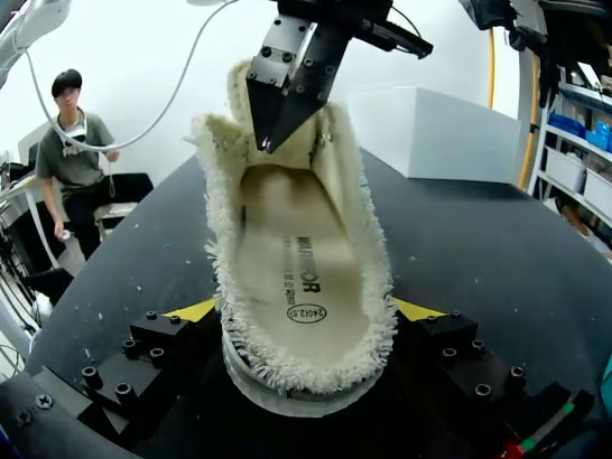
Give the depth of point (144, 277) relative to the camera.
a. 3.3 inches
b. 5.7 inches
b. 5.7 inches
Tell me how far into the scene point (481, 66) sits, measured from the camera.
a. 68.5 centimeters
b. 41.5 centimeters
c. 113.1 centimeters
c. 113.1 centimeters
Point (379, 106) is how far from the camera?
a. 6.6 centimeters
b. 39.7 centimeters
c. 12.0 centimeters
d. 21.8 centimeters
b. 39.7 centimeters
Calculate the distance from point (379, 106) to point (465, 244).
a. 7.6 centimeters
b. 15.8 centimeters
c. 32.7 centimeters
c. 32.7 centimeters
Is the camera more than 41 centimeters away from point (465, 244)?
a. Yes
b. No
b. No
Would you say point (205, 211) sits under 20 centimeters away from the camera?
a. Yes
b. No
b. No
